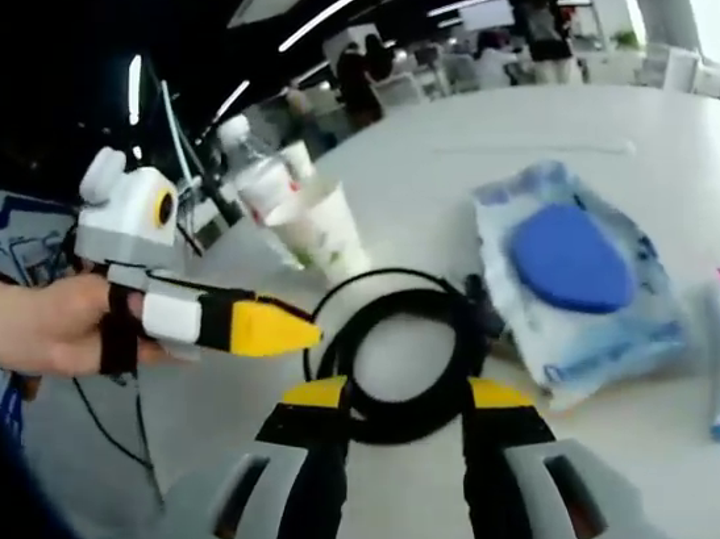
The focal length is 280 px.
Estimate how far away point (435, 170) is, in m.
0.374
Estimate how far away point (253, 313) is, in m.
0.117
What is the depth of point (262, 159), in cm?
22.8
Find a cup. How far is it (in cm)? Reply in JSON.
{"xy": [315, 221], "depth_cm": 19.7}
